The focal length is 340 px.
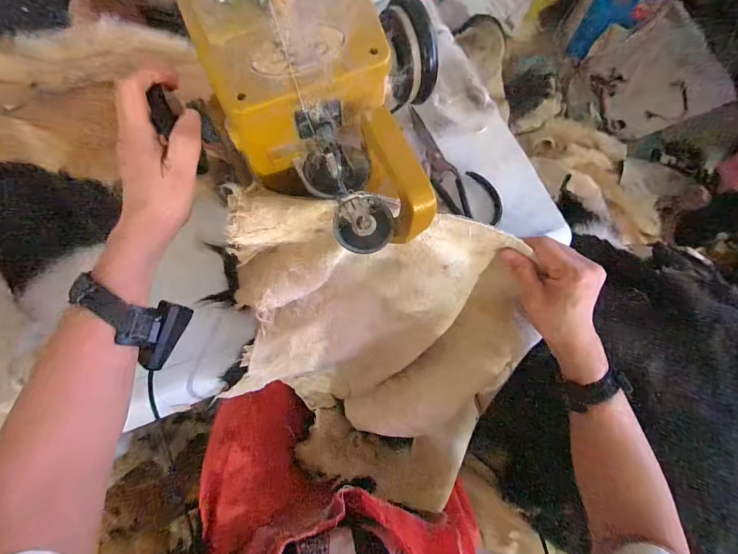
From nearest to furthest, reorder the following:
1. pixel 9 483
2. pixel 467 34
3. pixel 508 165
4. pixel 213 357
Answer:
pixel 9 483
pixel 213 357
pixel 508 165
pixel 467 34

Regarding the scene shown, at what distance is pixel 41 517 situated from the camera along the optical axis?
0.256 meters

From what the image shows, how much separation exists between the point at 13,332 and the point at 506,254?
600mm

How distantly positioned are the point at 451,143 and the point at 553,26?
147.3cm

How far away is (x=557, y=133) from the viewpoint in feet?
4.203

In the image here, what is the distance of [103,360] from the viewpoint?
298 millimetres

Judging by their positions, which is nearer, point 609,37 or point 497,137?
point 497,137

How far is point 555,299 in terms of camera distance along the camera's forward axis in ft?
1.148

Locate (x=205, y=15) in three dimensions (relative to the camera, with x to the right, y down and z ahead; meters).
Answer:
(-0.123, -0.197, 0.258)

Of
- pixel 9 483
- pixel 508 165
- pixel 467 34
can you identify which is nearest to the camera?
pixel 9 483

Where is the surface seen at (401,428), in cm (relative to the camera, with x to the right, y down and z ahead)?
(4.3, 20.1, 45.6)

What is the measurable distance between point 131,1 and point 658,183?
1690 mm

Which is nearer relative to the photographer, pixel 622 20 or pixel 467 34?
pixel 467 34

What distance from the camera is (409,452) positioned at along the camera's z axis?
45.4 centimetres

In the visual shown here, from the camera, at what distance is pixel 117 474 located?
18.10 inches

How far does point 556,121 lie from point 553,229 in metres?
1.046

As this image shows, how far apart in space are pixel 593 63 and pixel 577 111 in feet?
0.595

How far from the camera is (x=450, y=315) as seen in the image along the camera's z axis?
404 millimetres

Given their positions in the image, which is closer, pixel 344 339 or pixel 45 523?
pixel 45 523

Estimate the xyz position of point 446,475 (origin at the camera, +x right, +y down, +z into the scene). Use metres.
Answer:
(0.102, 0.261, 0.452)

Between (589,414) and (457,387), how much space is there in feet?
0.480

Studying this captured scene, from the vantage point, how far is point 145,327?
0.321 meters

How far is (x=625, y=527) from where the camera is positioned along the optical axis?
0.349 m
